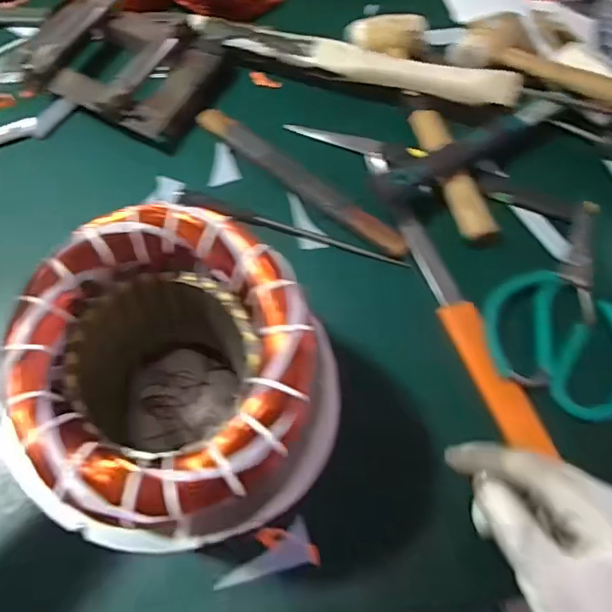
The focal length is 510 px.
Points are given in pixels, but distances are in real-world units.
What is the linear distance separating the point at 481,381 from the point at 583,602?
0.137m

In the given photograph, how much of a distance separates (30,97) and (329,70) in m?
0.318

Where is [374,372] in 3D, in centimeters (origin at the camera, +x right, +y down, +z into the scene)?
(4.8, 4.6, 42.4)

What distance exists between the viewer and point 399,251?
17.53 inches

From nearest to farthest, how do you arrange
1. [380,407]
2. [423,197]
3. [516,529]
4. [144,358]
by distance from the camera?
[516,529], [144,358], [380,407], [423,197]

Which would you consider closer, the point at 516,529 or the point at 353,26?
the point at 516,529

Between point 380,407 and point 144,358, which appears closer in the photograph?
point 144,358

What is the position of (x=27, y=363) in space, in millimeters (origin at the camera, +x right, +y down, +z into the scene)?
(-119, 23, 206)

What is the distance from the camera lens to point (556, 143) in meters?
0.544

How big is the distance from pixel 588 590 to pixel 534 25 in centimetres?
51.5

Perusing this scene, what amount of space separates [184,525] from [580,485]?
0.222m

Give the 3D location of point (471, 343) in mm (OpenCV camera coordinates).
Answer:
(119, 22, 423)

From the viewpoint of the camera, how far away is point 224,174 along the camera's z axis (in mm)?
471

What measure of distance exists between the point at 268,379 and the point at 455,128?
36.8cm

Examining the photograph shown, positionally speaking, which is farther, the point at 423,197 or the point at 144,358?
the point at 423,197

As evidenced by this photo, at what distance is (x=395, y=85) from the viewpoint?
0.489 meters

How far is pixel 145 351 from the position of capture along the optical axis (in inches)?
14.34

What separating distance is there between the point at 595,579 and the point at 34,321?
0.311m

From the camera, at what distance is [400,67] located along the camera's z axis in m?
0.479

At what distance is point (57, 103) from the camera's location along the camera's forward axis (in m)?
0.457

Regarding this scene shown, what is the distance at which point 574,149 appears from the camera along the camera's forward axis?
535 mm

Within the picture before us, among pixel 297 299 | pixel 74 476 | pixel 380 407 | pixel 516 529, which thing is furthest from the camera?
pixel 380 407

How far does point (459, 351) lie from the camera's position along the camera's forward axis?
1.389ft
